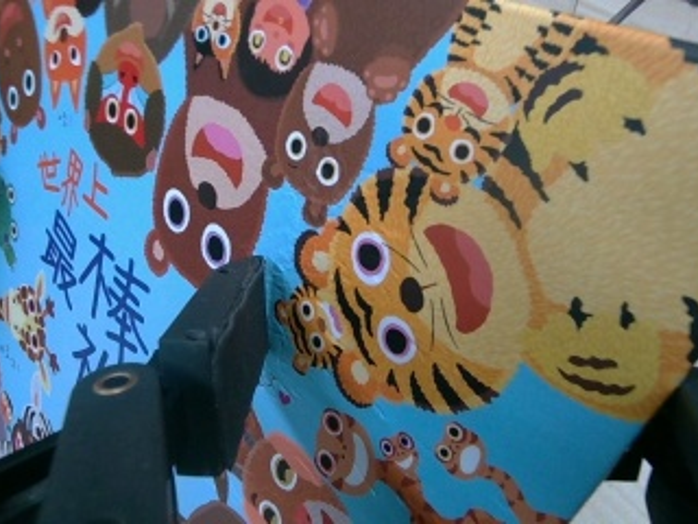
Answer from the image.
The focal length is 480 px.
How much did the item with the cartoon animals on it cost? I can't tell its price from the photo.
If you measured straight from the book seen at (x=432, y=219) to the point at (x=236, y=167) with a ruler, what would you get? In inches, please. 1.8
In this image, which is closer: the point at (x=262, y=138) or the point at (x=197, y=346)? point at (x=197, y=346)
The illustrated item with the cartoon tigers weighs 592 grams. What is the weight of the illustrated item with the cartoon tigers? It weighs 592 grams.
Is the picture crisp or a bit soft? A bit soft and grainy
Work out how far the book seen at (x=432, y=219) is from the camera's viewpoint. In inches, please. 3.0
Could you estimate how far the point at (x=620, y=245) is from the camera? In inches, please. 2.5
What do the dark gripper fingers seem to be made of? Black plastic or rubber
